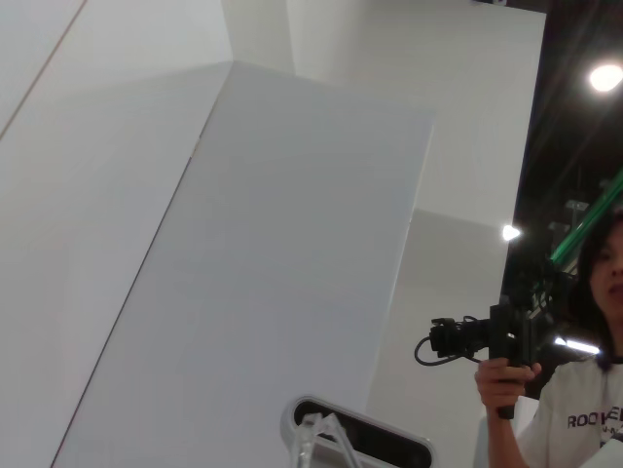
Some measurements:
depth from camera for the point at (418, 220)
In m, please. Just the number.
2.15
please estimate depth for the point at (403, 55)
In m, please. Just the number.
2.60
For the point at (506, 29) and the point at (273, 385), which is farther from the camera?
point at (506, 29)
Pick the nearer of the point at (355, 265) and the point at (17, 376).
point at (17, 376)
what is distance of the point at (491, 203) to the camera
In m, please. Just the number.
2.18
